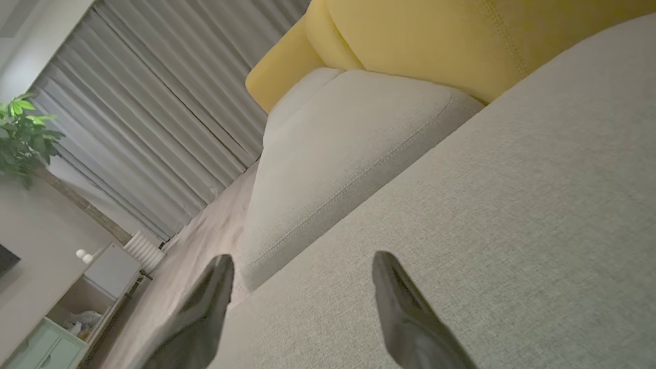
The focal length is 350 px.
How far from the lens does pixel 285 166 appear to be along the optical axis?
2.910ft

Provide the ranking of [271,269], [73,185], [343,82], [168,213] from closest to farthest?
1. [271,269]
2. [343,82]
3. [73,185]
4. [168,213]

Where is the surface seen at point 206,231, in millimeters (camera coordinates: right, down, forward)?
(-1023, 392, 2824)

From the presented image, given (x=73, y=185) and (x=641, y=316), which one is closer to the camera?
(x=641, y=316)

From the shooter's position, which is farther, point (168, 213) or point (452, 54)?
point (168, 213)

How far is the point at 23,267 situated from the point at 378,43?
292.5 cm

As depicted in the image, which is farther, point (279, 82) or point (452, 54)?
point (279, 82)

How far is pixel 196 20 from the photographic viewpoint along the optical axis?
335.6cm

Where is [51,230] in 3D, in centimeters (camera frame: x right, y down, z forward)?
(-240.6, 38.3, 276.2)

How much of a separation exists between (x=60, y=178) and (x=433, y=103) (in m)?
3.613

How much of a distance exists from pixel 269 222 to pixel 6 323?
2.521m

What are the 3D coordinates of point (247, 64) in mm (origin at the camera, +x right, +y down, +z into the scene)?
(-791, -1164, 3514)

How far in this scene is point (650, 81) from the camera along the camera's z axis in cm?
27.9

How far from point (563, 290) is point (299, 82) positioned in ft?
8.638

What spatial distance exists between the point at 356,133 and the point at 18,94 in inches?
162.28

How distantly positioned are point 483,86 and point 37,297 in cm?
306.3

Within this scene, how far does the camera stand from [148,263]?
3.122 metres

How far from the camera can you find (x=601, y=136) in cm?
26.2

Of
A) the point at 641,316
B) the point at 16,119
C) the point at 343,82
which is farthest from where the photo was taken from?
the point at 16,119

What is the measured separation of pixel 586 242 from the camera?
20.0 cm

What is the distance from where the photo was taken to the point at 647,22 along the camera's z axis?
368mm

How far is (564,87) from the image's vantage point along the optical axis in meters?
0.351

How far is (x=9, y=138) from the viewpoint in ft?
8.620
